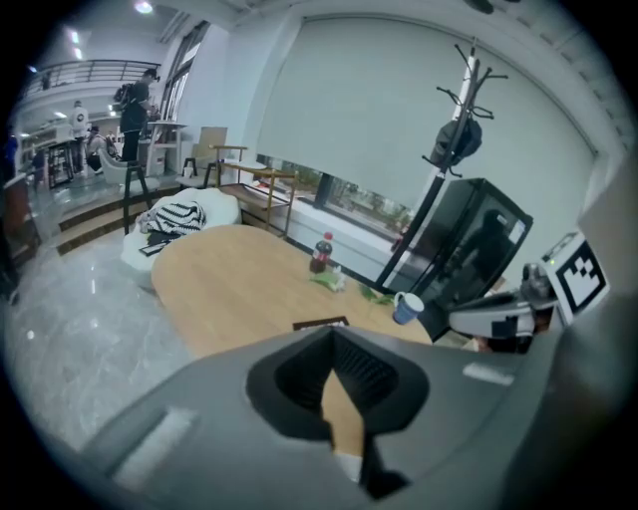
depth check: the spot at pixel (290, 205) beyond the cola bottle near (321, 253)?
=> Yes
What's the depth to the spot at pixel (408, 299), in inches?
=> 16.3 inches
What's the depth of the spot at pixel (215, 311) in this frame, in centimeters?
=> 29.1 centimeters
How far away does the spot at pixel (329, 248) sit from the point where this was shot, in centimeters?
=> 47.6 centimeters
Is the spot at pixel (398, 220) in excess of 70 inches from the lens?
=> No
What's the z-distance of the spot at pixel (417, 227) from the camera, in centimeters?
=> 65.4 centimeters
